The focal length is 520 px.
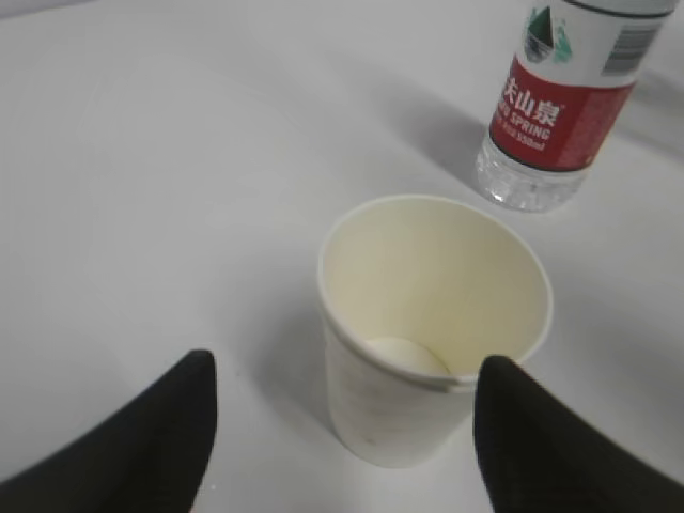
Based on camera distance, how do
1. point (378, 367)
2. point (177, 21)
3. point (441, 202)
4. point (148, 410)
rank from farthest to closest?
point (177, 21) > point (441, 202) > point (378, 367) > point (148, 410)

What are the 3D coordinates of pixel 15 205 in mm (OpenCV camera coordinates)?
(-175, -18, 285)

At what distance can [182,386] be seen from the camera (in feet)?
0.346

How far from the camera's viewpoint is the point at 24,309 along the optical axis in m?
0.238

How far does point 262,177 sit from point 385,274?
0.141 metres

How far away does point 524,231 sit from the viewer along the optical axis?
299 mm

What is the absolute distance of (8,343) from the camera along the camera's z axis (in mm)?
225

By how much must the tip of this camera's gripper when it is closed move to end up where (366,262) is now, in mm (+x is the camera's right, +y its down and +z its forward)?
(6, -27, 73)

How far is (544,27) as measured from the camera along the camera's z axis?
0.823 feet

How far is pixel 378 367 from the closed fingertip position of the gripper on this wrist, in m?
0.029

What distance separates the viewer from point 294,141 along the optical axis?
1.135 ft

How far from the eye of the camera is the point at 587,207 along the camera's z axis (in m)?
0.318

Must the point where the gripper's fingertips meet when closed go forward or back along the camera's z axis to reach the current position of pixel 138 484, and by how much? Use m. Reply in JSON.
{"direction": "back", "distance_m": 0.027}

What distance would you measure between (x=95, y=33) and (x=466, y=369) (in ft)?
1.318

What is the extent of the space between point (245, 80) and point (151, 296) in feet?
0.689

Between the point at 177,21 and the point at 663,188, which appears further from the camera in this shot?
the point at 177,21

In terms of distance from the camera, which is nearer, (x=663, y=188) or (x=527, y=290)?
(x=527, y=290)

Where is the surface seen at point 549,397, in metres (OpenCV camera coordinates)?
(0.040, 0.030, 0.102)

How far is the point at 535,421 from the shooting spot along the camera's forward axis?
9.9 cm

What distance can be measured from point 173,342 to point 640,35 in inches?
9.77

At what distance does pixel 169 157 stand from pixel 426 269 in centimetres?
19.6

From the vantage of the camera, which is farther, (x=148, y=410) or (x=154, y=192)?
(x=154, y=192)

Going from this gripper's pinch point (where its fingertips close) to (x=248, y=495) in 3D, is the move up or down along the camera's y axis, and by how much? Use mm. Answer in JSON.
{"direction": "down", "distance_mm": 56}

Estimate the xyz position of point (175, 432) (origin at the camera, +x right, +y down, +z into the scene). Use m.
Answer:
(-0.031, 0.036, 0.100)

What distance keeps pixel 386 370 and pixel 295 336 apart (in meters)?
0.098

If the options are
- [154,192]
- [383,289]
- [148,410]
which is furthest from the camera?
[154,192]

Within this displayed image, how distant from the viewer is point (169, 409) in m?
0.099
